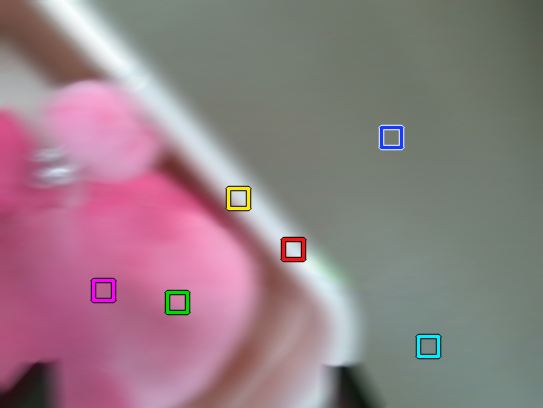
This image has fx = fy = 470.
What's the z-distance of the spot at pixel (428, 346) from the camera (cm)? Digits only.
49.8
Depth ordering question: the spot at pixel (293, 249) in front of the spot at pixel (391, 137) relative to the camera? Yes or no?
Yes.
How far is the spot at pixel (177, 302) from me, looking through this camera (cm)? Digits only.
25.7
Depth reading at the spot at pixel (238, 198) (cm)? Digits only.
26.2
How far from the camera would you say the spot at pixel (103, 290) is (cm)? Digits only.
24.3
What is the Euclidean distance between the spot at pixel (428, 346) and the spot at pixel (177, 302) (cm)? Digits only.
33.5
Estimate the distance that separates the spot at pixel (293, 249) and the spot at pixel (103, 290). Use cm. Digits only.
10.8
